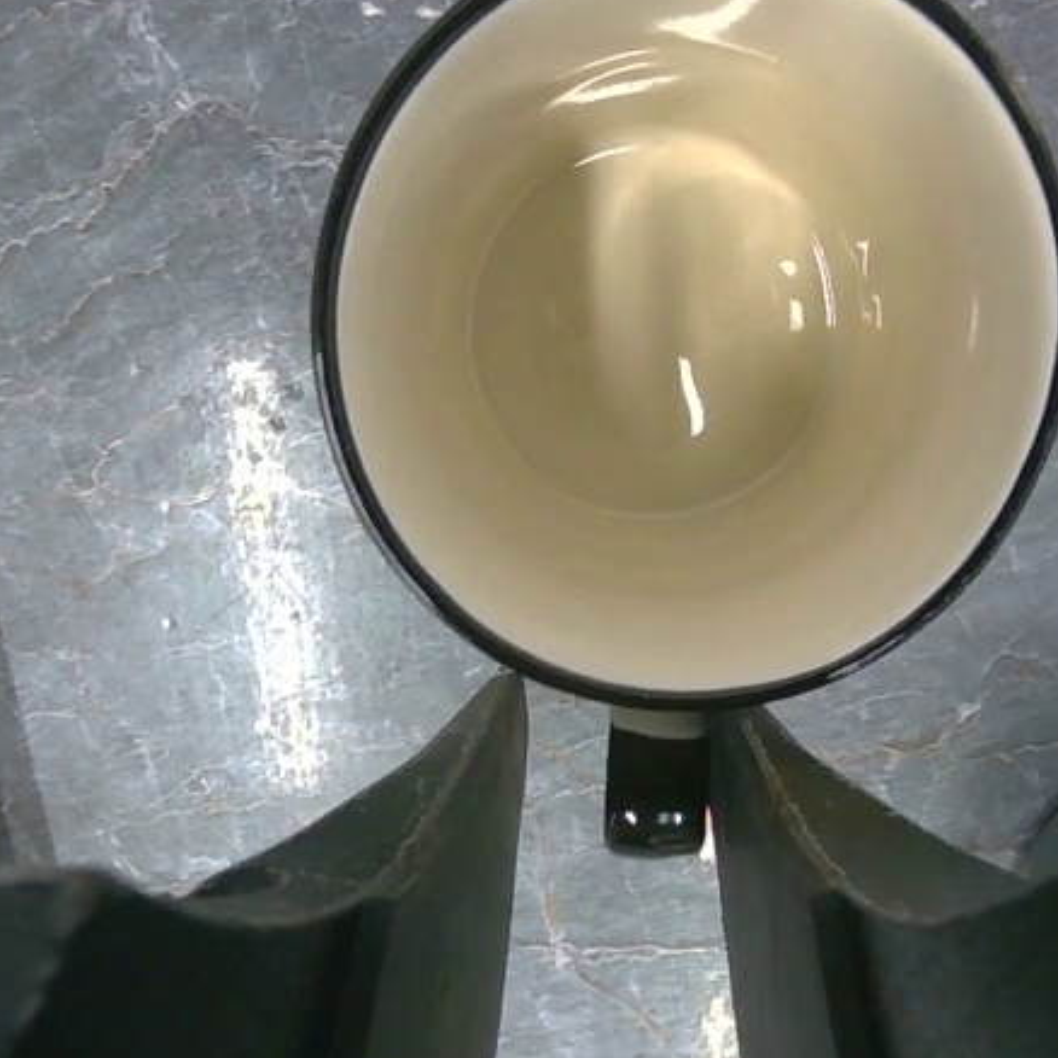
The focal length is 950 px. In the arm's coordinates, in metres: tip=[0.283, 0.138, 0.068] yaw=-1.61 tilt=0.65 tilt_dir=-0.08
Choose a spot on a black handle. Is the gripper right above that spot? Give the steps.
Black handle: at (658, 776)
Where the gripper would land: (616, 698)
Gap right in the picture ≈ 0.005 m
Gap up in the picture ≈ -0.006 m
Picture right, in the arm's axes = (cos(yaw), sin(yaw)) = (cos(-1.61), sin(-1.61)) = (-0.039, -0.999)
Picture up, in the arm's axes = (-sin(yaw), cos(yaw)) = (0.999, -0.039)
Move = gap right * picture right + gap up * picture up = 0.005 * (-0.039, -0.999) + (-0.006) * (0.999, -0.039) = (-0.006, -0.005) m
Goal = tip + move = (0.283, 0.138) + (-0.006, -0.005) = (0.277, 0.133) m
Distance to move = sqrt((-0.006)^2 + (-0.005)^2) = 0.008 m
Lined up (within 0.02 m)? 0.008 < 0.02, so yes
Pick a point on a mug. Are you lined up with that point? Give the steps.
Mug: at (694, 298)
Where the gripper would land: (616, 698)
Gap right in the picture ≈ 0.016 m
Gap up in the picture ≈ 0.064 m
Picture right, in the arm's axes = (cos(yaw), sin(yaw)) = (cos(-1.61), sin(-1.61)) = (-0.039, -0.999)
Picture up, in the arm's axes = (-sin(yaw), cos(yaw)) = (0.999, -0.039)
Move = gap right * picture right + gap up * picture up = 0.016 * (-0.039, -0.999) + 0.064 * (0.999, -0.039) = (0.063, -0.018) m
Goal = tip + move = (0.283, 0.138) + (0.063, -0.018) = (0.346, 0.120) m
Distance to move = sqrt(0.063^2 + (-0.018)^2) = 0.066 m
Lined up (within 0.02 m)? 0.066 >= 0.02, so no
